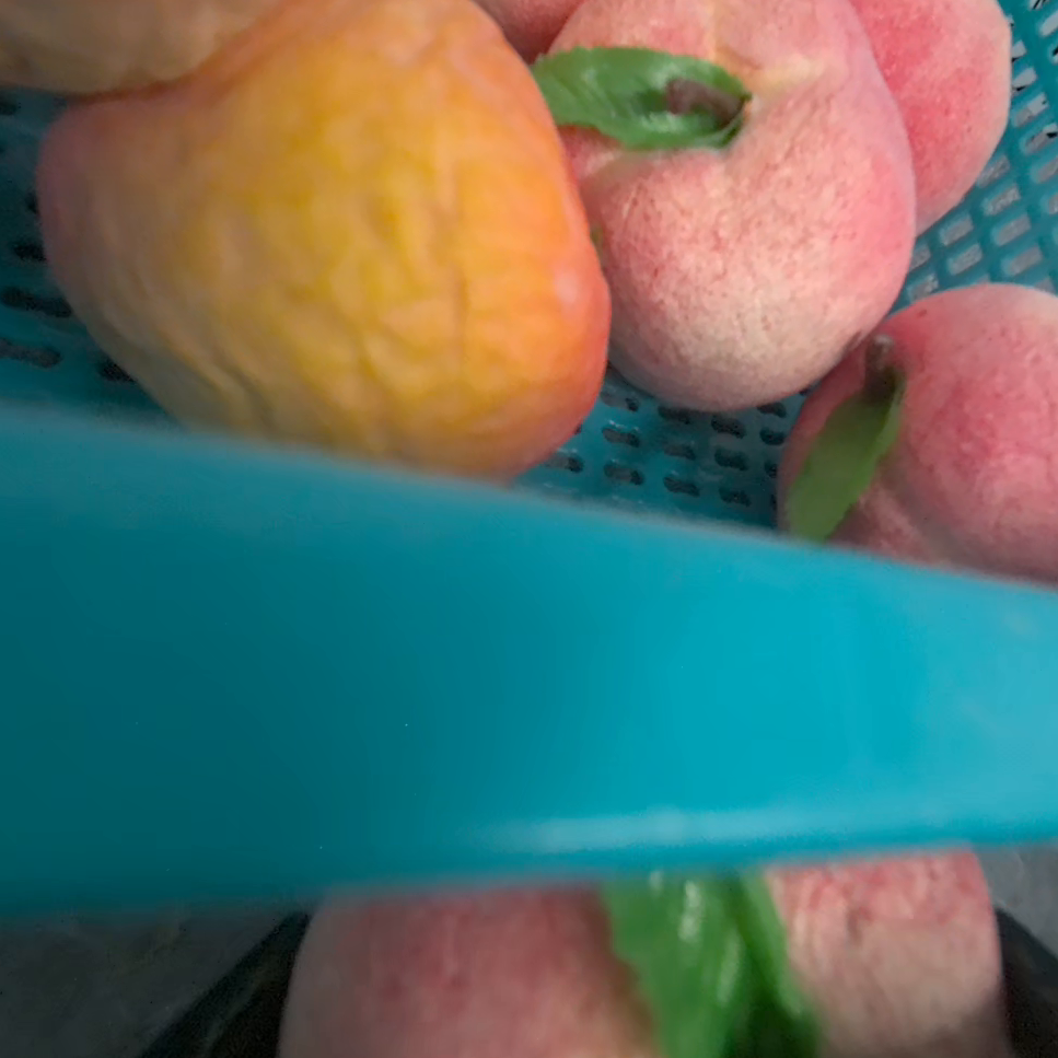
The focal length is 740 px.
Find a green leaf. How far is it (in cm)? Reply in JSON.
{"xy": [650, 99], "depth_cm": 12.4}
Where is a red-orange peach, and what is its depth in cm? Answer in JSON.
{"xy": [467, 1033], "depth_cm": 5.6}
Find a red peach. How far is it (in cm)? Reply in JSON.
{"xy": [1030, 473], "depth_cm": 12.4}
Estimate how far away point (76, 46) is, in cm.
6.6
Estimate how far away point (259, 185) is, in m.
0.081
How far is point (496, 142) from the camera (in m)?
0.088
